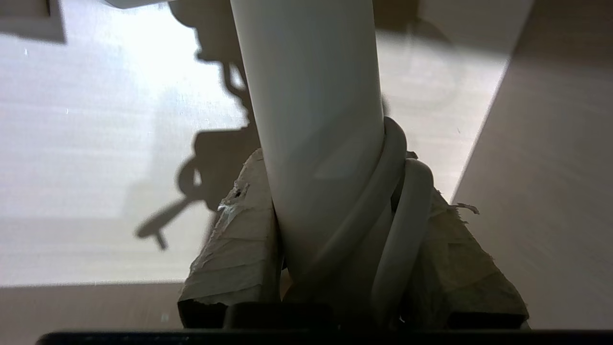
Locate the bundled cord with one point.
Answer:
[413,211]

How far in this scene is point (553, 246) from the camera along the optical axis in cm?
16.1

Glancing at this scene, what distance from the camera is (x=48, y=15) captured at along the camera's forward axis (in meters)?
0.14

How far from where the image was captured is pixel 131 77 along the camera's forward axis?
16.1 cm

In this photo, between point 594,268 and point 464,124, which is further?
point 464,124

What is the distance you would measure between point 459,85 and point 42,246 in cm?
27.8

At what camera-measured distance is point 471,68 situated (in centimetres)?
19.1

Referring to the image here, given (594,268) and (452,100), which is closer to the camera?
(594,268)

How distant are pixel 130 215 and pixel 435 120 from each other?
0.20 meters

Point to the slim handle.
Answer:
(316, 143)

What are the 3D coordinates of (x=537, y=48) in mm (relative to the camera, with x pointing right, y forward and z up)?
(131, 174, 72)

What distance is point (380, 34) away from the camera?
0.577ft

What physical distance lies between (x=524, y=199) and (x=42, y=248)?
290 millimetres

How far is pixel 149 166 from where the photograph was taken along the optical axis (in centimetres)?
18.1

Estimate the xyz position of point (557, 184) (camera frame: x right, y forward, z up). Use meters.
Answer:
(0.131, 0.160, -0.005)

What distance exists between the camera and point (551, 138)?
164 mm

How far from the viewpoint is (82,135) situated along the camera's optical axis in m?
0.17
